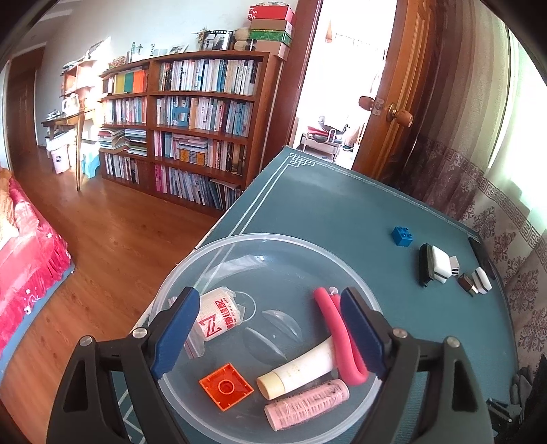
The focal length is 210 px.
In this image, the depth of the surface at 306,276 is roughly 24 cm.
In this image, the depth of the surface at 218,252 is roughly 22 cm.
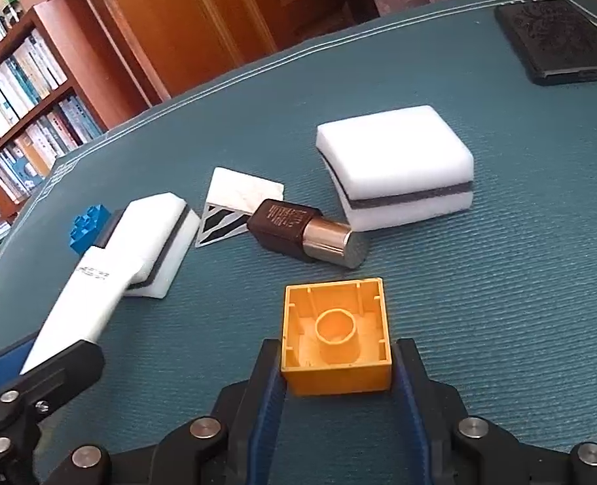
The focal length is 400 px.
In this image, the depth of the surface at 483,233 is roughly 15 cm.
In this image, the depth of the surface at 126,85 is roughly 114 cm.
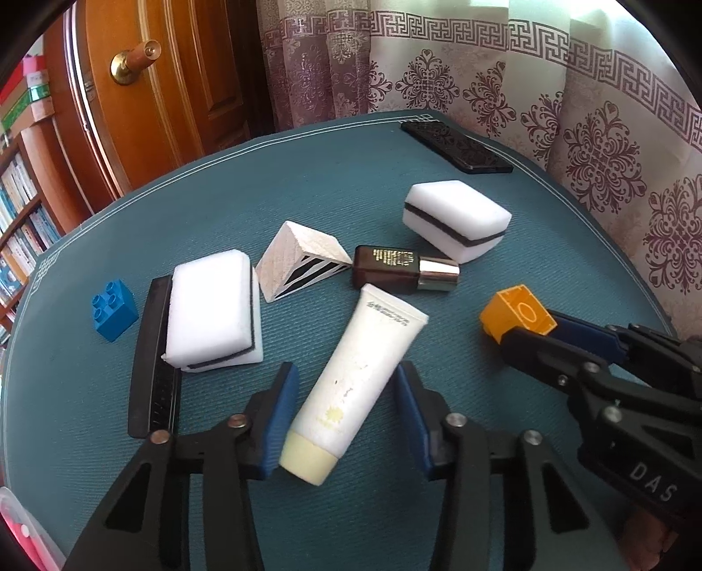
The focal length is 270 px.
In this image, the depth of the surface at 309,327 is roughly 14 cm.
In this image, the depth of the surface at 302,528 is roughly 8 cm.
